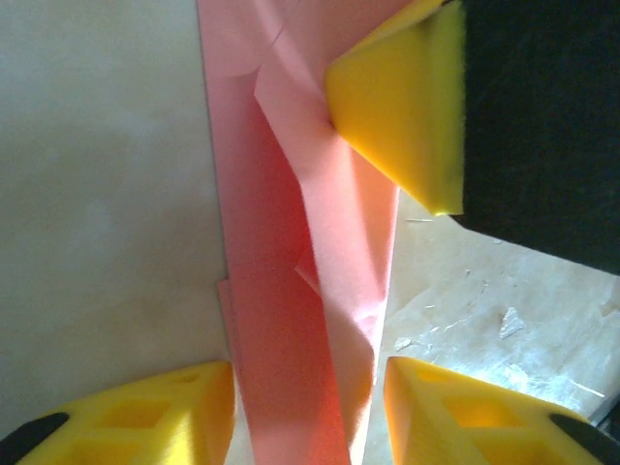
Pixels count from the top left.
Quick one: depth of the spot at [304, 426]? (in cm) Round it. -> 10 centimeters
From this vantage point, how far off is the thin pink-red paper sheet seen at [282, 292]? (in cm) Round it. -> 9 centimeters
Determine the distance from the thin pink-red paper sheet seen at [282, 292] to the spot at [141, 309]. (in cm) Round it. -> 3 centimeters
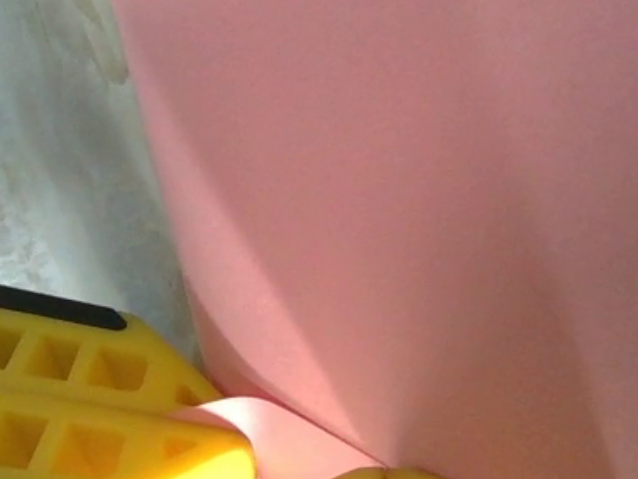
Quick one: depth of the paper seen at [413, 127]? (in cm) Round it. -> 7 centimeters
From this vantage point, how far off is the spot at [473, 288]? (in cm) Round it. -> 7 centimeters
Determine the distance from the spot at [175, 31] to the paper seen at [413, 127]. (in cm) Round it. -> 5 centimeters
